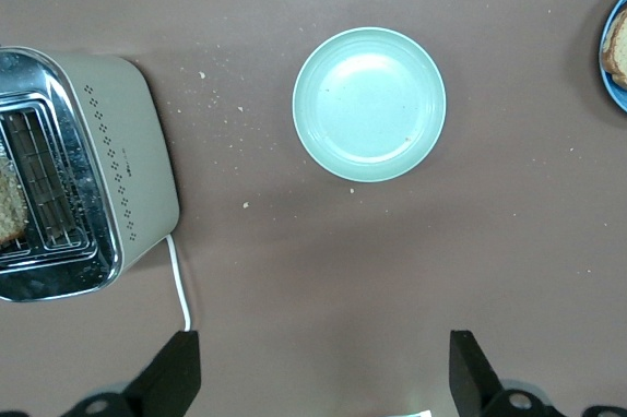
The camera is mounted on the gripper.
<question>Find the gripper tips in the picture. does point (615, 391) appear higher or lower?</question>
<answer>lower</answer>
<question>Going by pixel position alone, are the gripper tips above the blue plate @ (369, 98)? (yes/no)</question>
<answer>no</answer>
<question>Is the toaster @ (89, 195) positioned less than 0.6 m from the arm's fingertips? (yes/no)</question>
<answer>yes</answer>
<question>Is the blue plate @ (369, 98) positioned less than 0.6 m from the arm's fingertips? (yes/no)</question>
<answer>yes</answer>
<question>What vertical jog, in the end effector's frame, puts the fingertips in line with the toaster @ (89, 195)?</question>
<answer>0.025 m up</answer>
